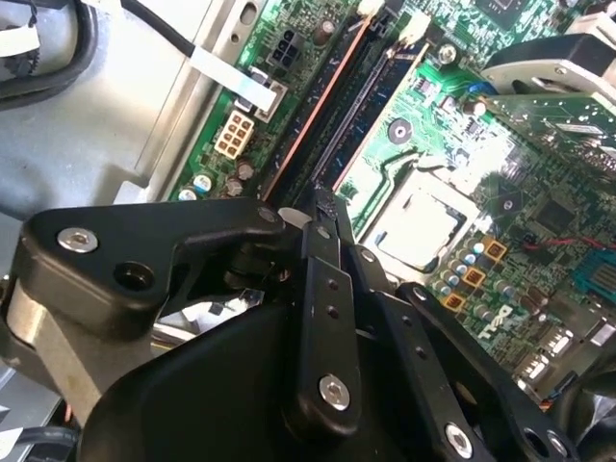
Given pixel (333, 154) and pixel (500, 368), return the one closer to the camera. Pixel (500, 368) is nearer.
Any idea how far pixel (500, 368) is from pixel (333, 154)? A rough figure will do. About 0.11 m.
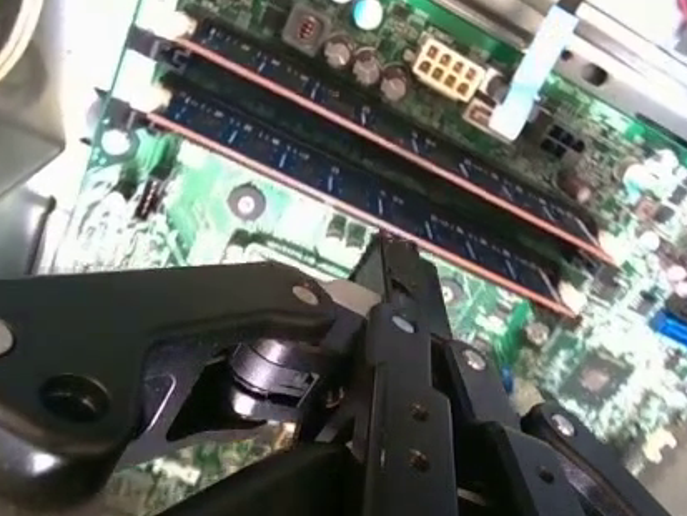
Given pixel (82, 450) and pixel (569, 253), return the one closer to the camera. Pixel (82, 450) is nearer.
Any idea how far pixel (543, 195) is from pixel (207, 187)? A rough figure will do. About 0.11 m.
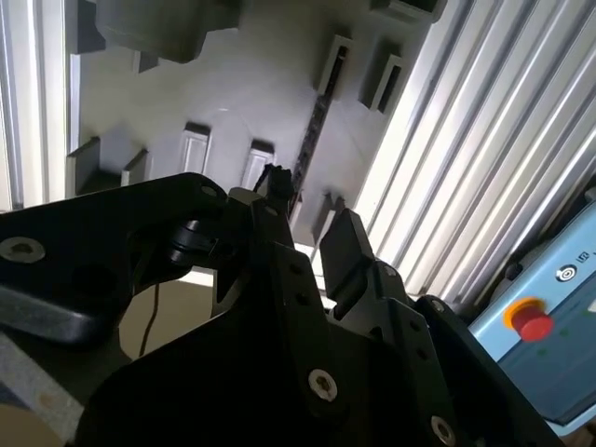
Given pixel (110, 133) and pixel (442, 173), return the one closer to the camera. Pixel (110, 133) is nearer.
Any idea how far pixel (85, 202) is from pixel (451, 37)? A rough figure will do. About 0.25 m.
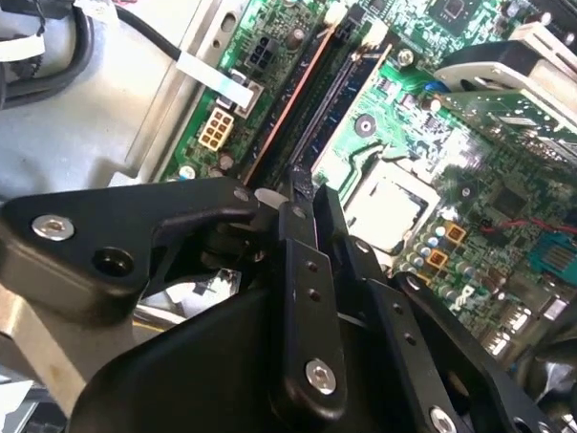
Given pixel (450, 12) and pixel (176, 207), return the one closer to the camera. Pixel (176, 207) is nearer.
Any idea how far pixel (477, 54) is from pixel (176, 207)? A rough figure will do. About 0.13 m.
